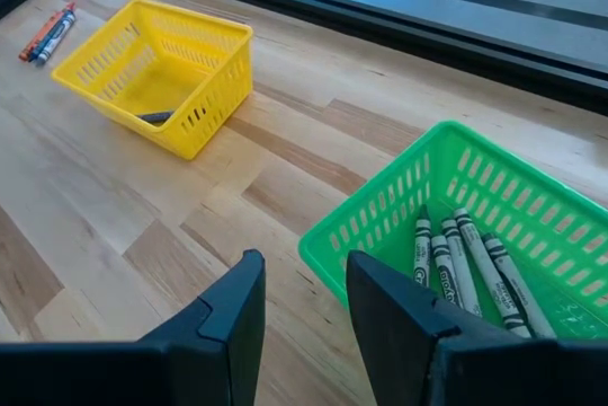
<question>To group a napkin with the grey crayon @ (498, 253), which side of the photo, right or left, should it be placed on? Return JSON.</question>
<answer>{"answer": "right"}</answer>
<question>Which side of the image, right or left, is farther from the grey crayon? Return JSON.</question>
<answer>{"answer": "left"}</answer>
<question>Should the operator aim the camera further right or left to frame the yellow bin @ (162, 61) in the middle? Return JSON.</question>
<answer>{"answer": "left"}</answer>
